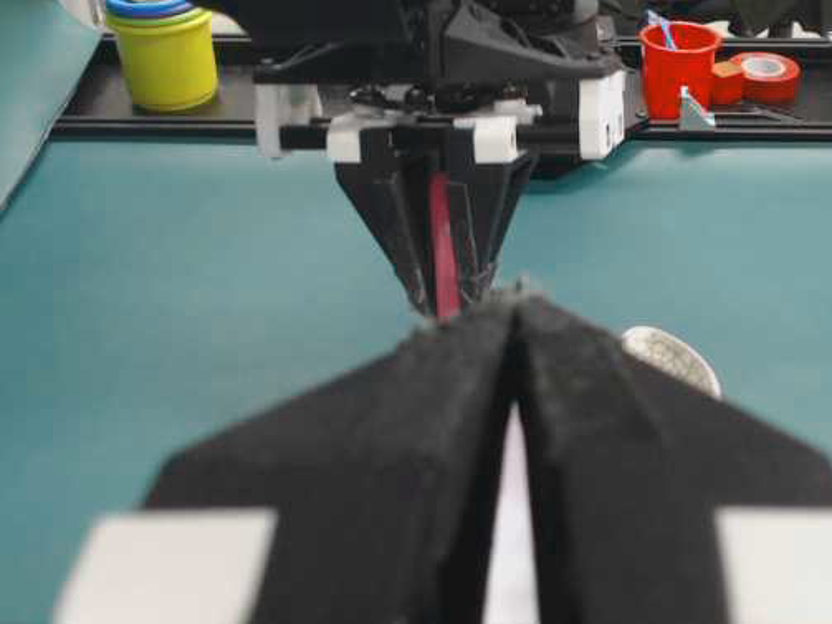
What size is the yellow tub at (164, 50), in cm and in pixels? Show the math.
Physical size ≈ 7.0 cm
Edge pixels: (121, 63), (214, 59)
Size in the image = √((214 − 121)² + (63 − 59)²) = 93 px
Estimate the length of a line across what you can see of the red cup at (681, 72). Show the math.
Physical size ≈ 5.4 cm
Edge pixels: (642, 72), (712, 72)
Size in the image = 712 − 642 = 70 px
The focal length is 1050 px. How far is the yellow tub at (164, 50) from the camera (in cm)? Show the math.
Distance = focal length × physical size ÷ size in the image = 1050 × 7.0 ÷ 93 = 79.0 cm
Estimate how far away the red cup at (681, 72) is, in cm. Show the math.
Distance = focal length × physical size ÷ size in the image = 1050 × 5.4 ÷ 70 = 81.0 cm
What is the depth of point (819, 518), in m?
0.06
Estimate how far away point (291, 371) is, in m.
0.57
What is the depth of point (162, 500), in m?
0.06
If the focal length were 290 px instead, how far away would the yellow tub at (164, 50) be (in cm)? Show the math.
Distance = focal length × physical size ÷ size in the image = 290 × 7.0 ÷ 93 = 21.8 cm
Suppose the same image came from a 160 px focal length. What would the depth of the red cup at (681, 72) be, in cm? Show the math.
Distance = focal length × physical size ÷ size in the image = 160 × 5.4 ÷ 70 = 12.3 cm
